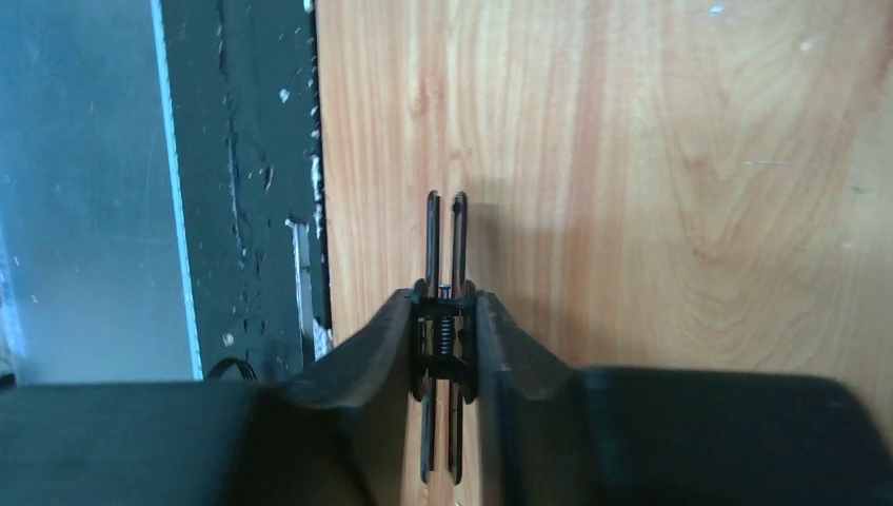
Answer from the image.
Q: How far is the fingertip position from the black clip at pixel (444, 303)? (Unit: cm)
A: Distance is 1.4 centimetres.
